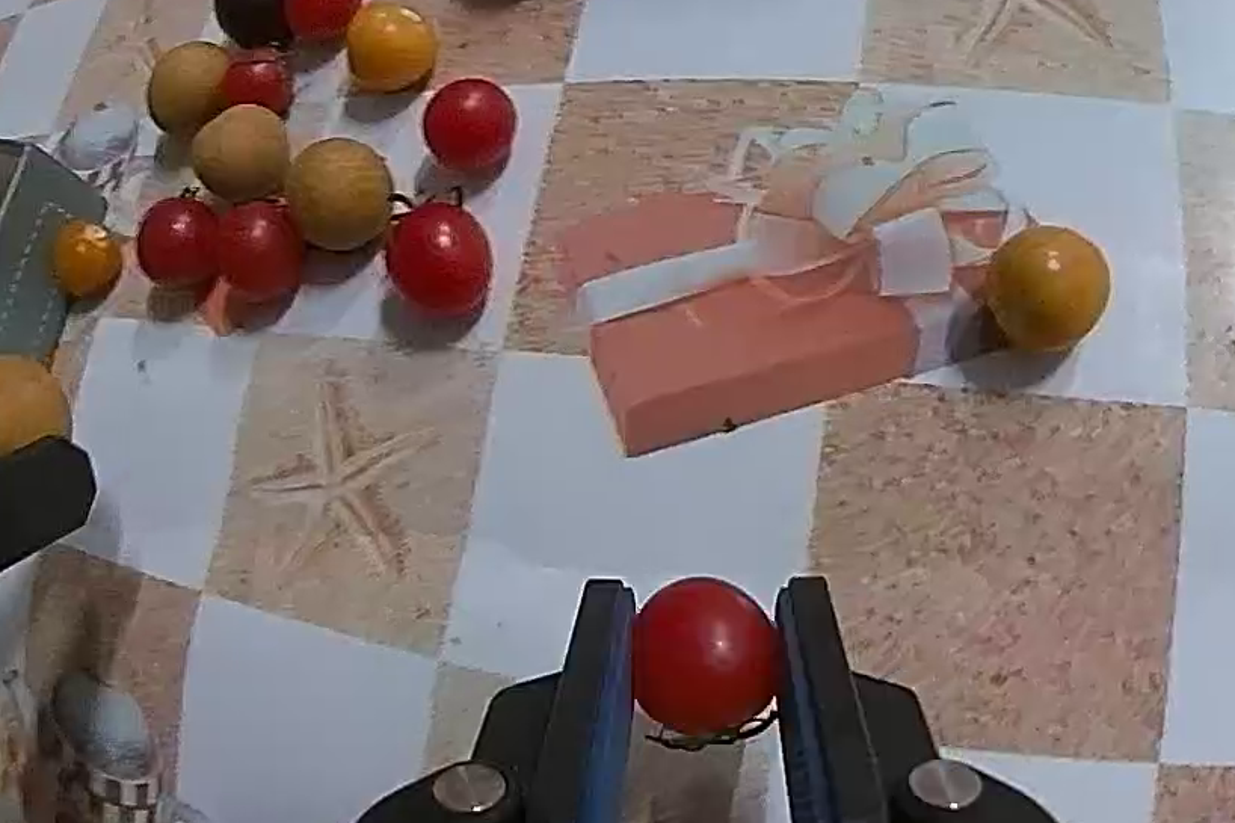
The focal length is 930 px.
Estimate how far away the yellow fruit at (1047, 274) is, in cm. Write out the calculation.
Actual size ≈ 2.1 cm
Edge pixels: (1047, 225), (1047, 351)
Size in the image = 351 − 225 = 126 px
Distance = focal length × actual size / size in the image = 930 × 2.1 / 126 = 15.5 cm
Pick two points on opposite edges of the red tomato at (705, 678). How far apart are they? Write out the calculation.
Actual size ≈ 2.0 cm
Edge pixels: (705, 577), (705, 736)
Size in the image = 736 − 577 = 159 px
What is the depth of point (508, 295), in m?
0.19
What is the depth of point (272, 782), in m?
0.17
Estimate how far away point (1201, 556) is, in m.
0.14
